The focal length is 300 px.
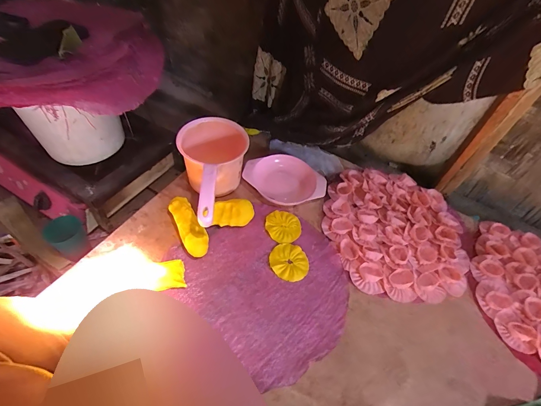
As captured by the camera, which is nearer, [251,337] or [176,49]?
[251,337]

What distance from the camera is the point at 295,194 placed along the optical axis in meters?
0.68

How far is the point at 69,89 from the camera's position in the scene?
0.53m

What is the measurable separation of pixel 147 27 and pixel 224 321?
2.676 feet

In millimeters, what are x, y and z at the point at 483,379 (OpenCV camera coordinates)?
(352, 292, 494)

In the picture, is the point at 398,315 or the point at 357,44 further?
the point at 357,44

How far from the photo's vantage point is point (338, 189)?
2.350ft

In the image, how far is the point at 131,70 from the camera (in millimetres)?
616

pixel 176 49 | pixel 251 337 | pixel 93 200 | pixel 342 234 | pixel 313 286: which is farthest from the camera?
pixel 176 49

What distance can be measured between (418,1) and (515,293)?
57.7 cm

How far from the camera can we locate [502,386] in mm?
489

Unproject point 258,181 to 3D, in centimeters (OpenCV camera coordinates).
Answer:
(-2.8, -4.9, 69.1)

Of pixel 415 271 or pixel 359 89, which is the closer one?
pixel 415 271

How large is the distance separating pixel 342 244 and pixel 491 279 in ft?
1.00

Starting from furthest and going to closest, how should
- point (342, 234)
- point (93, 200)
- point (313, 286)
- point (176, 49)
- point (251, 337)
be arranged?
point (176, 49) → point (93, 200) → point (342, 234) → point (313, 286) → point (251, 337)

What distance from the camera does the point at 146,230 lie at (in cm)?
60.4

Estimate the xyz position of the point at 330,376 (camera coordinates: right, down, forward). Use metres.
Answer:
(0.097, 0.279, 0.480)

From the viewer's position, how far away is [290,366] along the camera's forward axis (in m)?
0.48

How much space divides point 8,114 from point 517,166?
135.9 centimetres

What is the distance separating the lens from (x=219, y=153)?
64.5 centimetres

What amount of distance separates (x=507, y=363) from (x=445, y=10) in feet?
2.01

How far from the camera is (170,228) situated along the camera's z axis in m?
0.61

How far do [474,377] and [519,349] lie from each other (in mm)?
109
